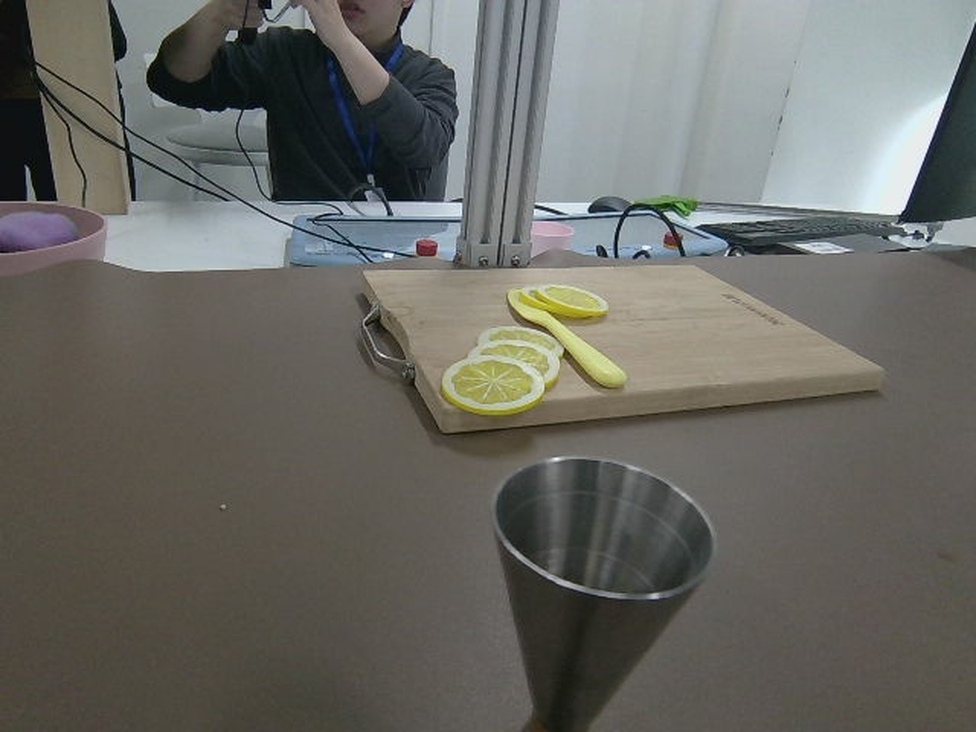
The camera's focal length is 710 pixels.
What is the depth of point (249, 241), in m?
1.029
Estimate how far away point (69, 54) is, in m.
0.991
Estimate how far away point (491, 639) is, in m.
0.268
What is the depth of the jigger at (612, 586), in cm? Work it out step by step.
Real size ≈ 4.8 cm
Edges: (593, 459), (626, 676)
Size in the image = √((626 − 593)² + (676 − 459)²) = 219 px
Distance from the camera = focal length × real size ÷ size in the image = 710 × 4.8 ÷ 219 = 15.6 cm
